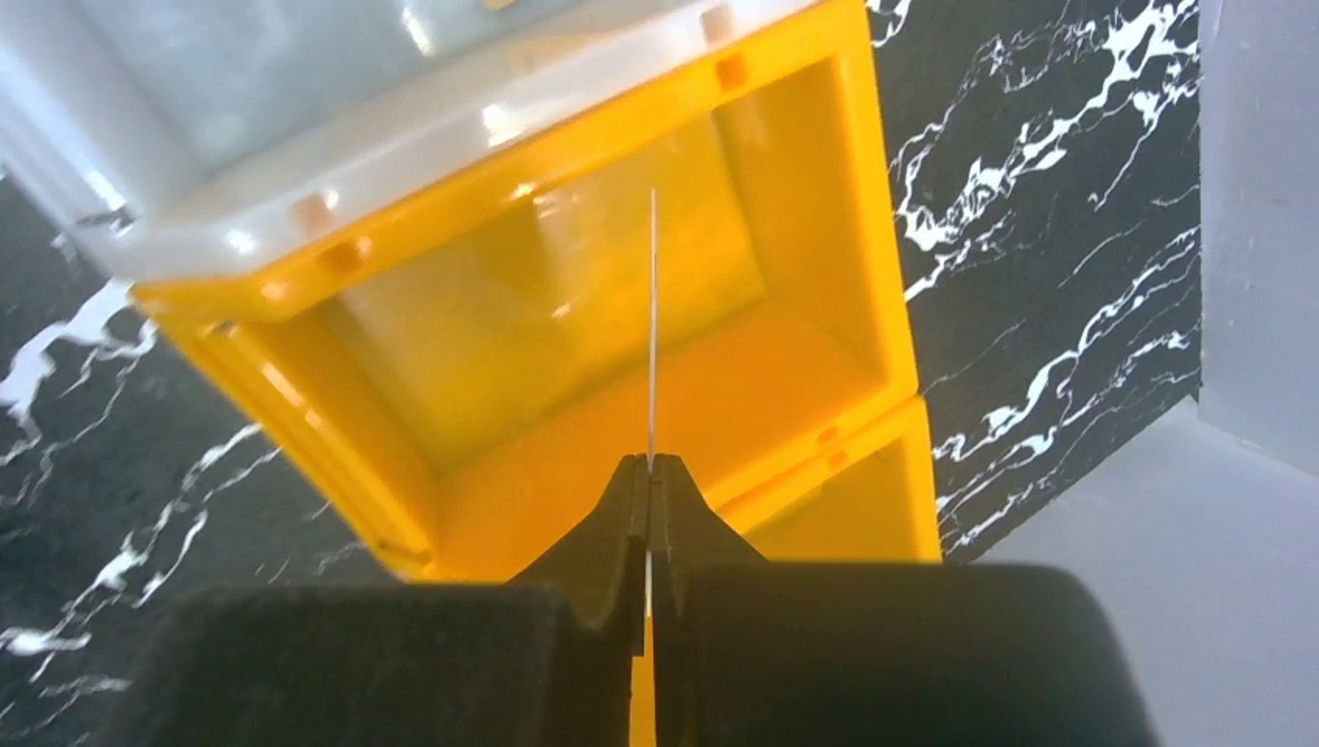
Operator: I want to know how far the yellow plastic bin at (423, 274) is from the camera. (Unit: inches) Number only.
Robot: 8.5
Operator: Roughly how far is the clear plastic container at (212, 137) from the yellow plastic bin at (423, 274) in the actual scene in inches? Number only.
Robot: 2.6
